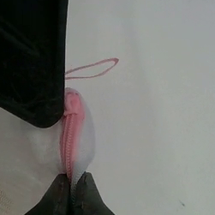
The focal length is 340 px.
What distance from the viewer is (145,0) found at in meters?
0.426

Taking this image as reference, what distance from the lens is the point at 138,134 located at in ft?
1.195

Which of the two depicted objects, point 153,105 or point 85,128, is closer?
point 85,128

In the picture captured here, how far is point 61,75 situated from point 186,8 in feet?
1.163

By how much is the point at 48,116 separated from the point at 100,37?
25.7 centimetres

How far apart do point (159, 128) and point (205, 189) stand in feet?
0.276

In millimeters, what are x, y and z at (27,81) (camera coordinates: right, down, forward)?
(-30, -10, 127)

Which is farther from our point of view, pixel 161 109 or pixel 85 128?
pixel 161 109

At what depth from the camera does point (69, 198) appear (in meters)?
0.108

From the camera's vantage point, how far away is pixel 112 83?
0.372 m

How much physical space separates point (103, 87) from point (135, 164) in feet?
0.288

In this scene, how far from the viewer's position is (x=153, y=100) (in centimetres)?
38.5

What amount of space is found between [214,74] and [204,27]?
63 millimetres

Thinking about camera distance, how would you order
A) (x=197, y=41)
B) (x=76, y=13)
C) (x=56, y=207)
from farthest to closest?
(x=197, y=41)
(x=76, y=13)
(x=56, y=207)

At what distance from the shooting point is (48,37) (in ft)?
0.390

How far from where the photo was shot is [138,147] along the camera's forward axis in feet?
1.179

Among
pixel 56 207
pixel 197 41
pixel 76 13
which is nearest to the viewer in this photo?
pixel 56 207

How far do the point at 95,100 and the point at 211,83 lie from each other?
15.5 centimetres

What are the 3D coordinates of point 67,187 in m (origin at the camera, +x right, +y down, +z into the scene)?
(-0.014, 0.029, 0.119)

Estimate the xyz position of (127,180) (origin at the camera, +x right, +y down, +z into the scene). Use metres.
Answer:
(0.020, 0.074, 0.343)

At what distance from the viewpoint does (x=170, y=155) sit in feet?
1.217

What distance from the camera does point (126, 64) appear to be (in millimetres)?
386

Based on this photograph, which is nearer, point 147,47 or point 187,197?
point 187,197
